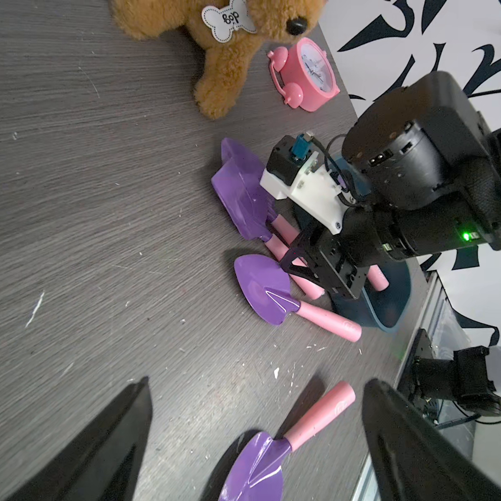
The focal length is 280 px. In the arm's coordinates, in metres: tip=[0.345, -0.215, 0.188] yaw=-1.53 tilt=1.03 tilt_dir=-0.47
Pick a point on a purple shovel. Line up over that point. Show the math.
Purple shovel: at (254, 482)
Going straight down, the gripper lands at: (114, 375)
Error right in the image ≈ 0.142 m
Error up in the image ≈ -0.093 m
Image right, in the arm's axes = (cos(yaw), sin(yaw)) = (cos(-1.53), sin(-1.53)) = (0.041, -0.999)
Image up, in the arm's axes = (-sin(yaw), cos(yaw)) = (0.999, 0.041)
Move = error right * image right + error up * image up = 0.142 * (0.041, -0.999) + (-0.093) * (0.999, 0.041) = (-0.087, -0.146) m
Target = tip + move = (0.345, -0.215) + (-0.087, -0.146) = (0.258, -0.361) m
Length of the move = sqrt((-0.087)^2 + (-0.146)^2) = 0.170 m
Lined up before the move (within 0.02 m)? 0.170 >= 0.02, so no
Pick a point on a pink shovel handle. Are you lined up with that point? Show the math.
Pink shovel handle: at (340, 397)
Going straight down, the gripper lands at: (114, 375)
Error right in the image ≈ 0.250 m
Error up in the image ≈ -0.030 m
Image right, in the arm's axes = (cos(yaw), sin(yaw)) = (cos(-1.53), sin(-1.53)) = (0.041, -0.999)
Image up, in the arm's axes = (-sin(yaw), cos(yaw)) = (0.999, 0.041)
Move = error right * image right + error up * image up = 0.250 * (0.041, -0.999) + (-0.030) * (0.999, 0.041) = (-0.020, -0.251) m
Target = tip + move = (0.345, -0.215) + (-0.020, -0.251) = (0.325, -0.466) m
Length of the move = sqrt((-0.020)^2 + (-0.251)^2) = 0.252 m
Lined up (within 0.02 m)? 0.252 >= 0.02, so no
